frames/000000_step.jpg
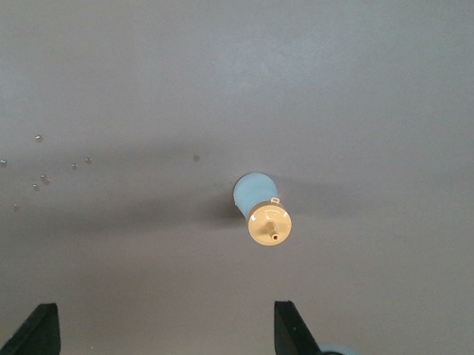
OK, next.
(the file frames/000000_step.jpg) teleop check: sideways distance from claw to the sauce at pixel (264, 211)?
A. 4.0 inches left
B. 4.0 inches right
B.
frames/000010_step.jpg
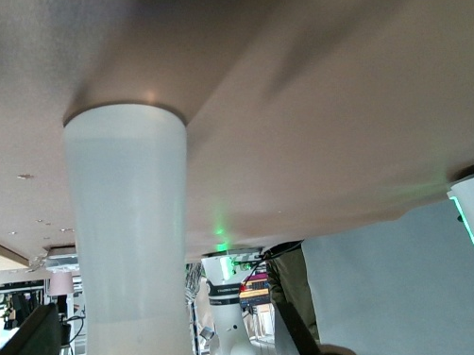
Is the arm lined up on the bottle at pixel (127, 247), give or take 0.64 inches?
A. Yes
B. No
B.
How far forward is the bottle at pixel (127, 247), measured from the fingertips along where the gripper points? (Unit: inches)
0.3 inches
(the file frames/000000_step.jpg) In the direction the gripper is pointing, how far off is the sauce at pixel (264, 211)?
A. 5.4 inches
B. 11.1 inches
B.
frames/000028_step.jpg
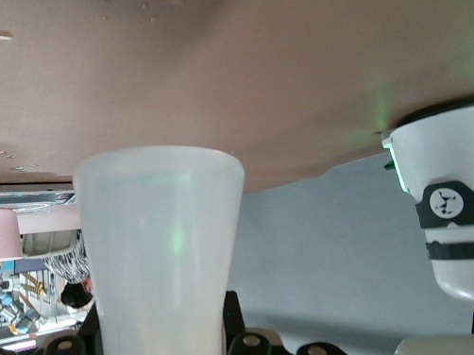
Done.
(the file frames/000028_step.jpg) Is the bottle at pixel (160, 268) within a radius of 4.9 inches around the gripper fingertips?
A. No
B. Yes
B.
